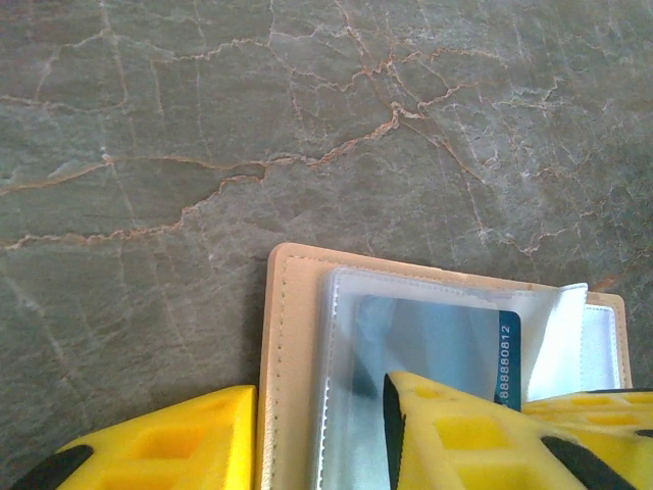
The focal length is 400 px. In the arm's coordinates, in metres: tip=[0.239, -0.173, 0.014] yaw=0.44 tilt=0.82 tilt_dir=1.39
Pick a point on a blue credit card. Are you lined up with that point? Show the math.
Blue credit card: at (449, 337)
Spot straight below the gripper: (317, 391)
Gap right in the picture ≈ 0.036 m
Gap up in the picture ≈ 0.013 m
Picture right, in the arm's axes = (cos(yaw), sin(yaw)) = (cos(0.44), sin(0.44)) = (0.905, 0.426)
Picture up, in the arm's axes = (-sin(yaw), cos(yaw)) = (-0.426, 0.905)
Move = gap right × picture right + gap up × picture up = 0.036 × (0.905, 0.426) + 0.013 × (-0.426, 0.905) = (0.027, 0.027) m
Target = tip + move = (0.239, -0.173) + (0.027, 0.027) = (0.266, -0.146) m
Distance to move = √(0.027² + 0.027²) = 0.038 m
Lined up (within 0.02 m)? 0.038 ≥ 0.02, so no
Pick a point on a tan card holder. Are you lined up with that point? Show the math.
Tan card holder: at (296, 306)
Spot straight below the gripper: (317, 391)
Gap right in the picture ≈ -0.005 m
Gap up in the picture ≈ 0.021 m
Picture right, in the arm's axes = (cos(yaw), sin(yaw)) = (cos(0.44), sin(0.44)) = (0.905, 0.426)
Picture up, in the arm's axes = (-sin(yaw), cos(yaw)) = (-0.426, 0.905)
Move = gap right × picture right + gap up × picture up = -0.005 × (0.905, 0.426) + 0.021 × (-0.426, 0.905) = (-0.013, 0.017) m
Target = tip + move = (0.239, -0.173) + (-0.013, 0.017) = (0.226, -0.156) m
Distance to move = √((-0.013)² + 0.017²) = 0.021 m
Lined up (within 0.02 m)? 0.021 ≥ 0.02, so no
